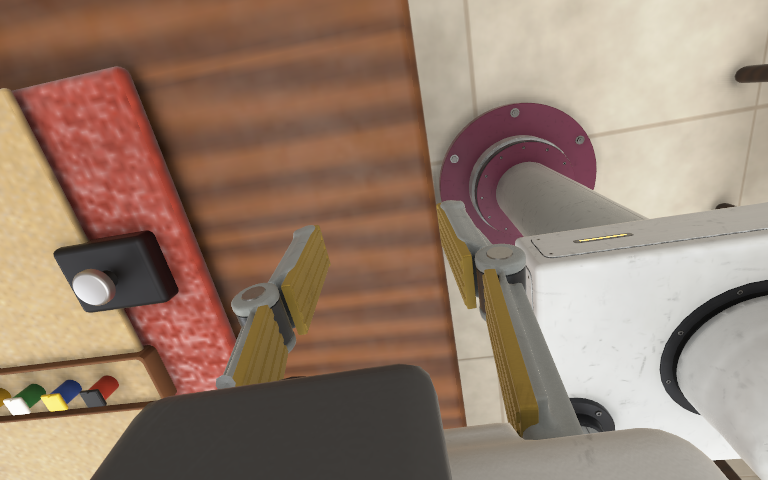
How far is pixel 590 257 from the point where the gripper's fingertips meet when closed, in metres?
0.25

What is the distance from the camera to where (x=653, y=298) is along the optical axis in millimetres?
338

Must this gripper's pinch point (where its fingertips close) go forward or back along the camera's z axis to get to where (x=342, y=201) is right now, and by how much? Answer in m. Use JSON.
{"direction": "forward", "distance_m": 0.258}

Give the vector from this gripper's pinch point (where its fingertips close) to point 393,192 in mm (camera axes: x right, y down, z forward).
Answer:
(13, -61, 249)

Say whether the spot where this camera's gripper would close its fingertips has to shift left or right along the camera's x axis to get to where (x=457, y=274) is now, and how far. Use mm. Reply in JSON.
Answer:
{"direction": "right", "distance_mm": 31}

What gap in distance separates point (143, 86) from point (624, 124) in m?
1.23

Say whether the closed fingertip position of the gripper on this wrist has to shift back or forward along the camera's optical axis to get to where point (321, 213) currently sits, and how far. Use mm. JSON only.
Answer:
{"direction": "forward", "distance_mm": 265}

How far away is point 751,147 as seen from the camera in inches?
43.15

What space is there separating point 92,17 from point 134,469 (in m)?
0.51

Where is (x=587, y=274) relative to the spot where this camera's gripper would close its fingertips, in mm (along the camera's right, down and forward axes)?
(190, 27, 161)

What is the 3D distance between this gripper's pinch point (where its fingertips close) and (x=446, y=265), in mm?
1160

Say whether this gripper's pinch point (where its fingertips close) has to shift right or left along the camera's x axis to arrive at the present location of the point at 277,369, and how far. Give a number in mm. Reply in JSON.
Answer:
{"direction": "left", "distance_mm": 34}

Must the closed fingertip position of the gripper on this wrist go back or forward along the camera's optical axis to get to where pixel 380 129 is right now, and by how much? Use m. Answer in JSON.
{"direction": "forward", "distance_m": 0.224}

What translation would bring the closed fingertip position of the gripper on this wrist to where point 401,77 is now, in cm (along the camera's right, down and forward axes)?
(2.0, -17.5, 20.4)

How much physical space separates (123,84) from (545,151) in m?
0.96

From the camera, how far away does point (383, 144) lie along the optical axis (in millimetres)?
403

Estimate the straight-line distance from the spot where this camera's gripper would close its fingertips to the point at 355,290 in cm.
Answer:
31.0

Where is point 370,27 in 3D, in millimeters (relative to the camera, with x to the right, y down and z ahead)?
(-14, -213, 361)

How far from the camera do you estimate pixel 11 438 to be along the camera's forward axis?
569 mm

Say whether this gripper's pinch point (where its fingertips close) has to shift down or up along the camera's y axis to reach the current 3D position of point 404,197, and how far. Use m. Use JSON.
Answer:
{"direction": "up", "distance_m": 0.055}
